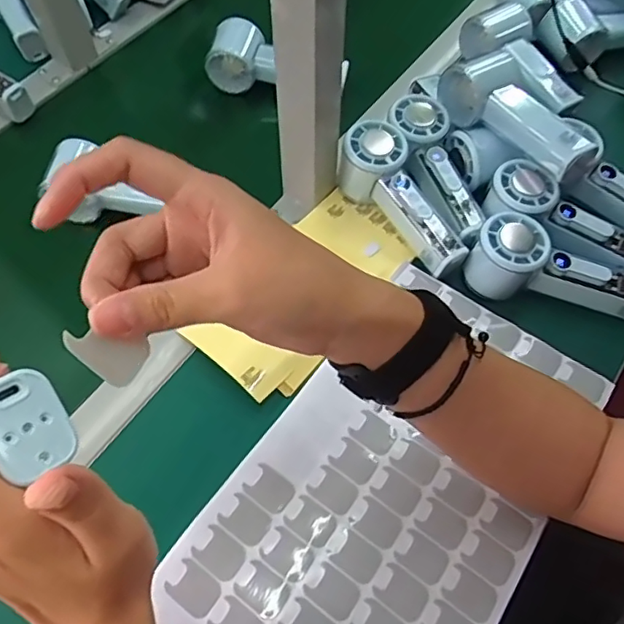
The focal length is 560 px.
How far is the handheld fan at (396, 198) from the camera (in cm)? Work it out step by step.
Edges: (352, 126), (438, 277)
Physical span ≈ 15.9 cm
Apparent span = √((438 - 352)² + (277 - 126)²) = 174 px
Depth = focal length · physical span / apparent span = 560 · 15.9 / 174 = 51.2 cm
